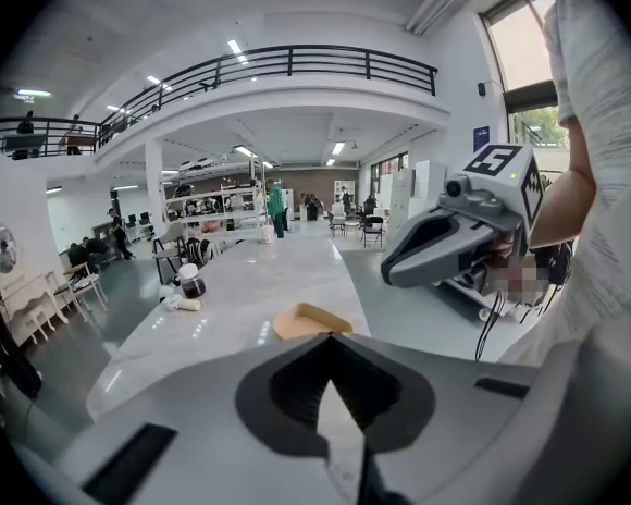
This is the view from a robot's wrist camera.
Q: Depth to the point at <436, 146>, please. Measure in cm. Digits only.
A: 226.3
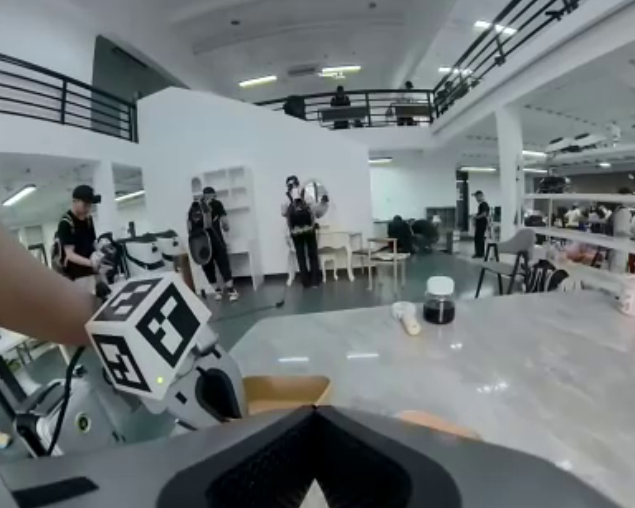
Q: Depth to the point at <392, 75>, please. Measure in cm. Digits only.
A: 453.3
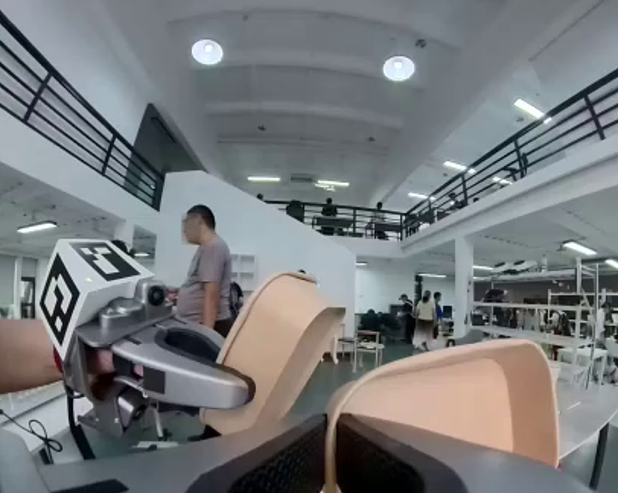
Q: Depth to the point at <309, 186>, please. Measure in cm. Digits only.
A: 637.2
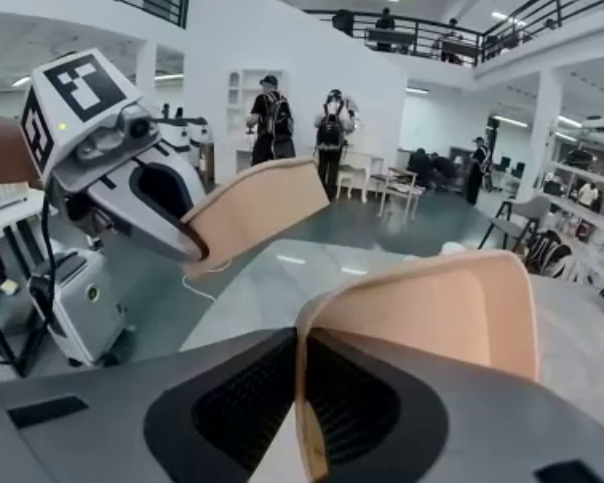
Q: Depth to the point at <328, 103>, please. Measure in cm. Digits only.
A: 293.1
